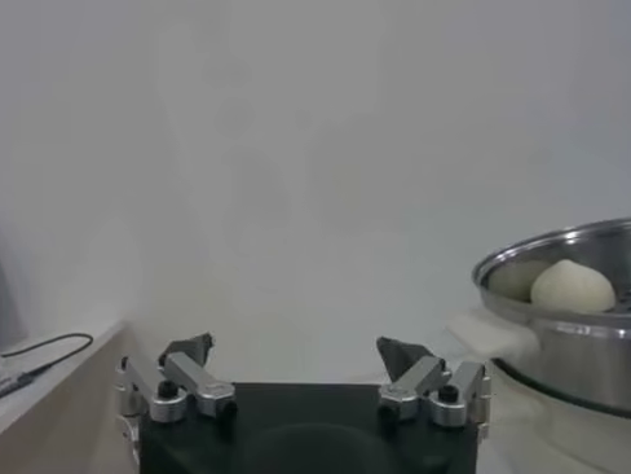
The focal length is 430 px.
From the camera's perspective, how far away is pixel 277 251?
72.2cm

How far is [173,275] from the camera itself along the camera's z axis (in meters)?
0.726

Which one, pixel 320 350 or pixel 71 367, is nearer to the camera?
pixel 71 367

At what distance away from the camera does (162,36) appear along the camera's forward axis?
2.240 ft

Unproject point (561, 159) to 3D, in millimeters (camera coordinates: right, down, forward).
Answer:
(384, -121, 698)

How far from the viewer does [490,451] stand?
19.87 inches

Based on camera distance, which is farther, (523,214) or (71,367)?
(523,214)

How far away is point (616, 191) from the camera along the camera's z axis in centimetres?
69.9

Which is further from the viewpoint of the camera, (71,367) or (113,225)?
(113,225)

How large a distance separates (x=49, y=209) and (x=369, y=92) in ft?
1.916

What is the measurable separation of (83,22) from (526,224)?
0.805 meters

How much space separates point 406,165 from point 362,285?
210mm

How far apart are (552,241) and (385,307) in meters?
0.287

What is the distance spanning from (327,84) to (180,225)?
34.0cm

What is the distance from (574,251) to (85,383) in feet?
2.628

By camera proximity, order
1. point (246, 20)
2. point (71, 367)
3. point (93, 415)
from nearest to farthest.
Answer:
point (71, 367) < point (246, 20) < point (93, 415)

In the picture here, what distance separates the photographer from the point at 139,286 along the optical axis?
72.8 centimetres

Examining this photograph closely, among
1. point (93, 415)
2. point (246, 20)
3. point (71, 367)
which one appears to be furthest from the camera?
point (93, 415)

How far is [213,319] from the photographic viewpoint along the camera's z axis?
735 millimetres

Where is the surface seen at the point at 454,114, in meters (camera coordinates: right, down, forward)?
(0.218, -0.193, 0.693)

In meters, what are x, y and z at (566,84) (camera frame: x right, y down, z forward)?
(0.384, -0.233, 0.683)

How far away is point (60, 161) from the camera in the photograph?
27.73 inches

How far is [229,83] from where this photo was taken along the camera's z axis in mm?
691
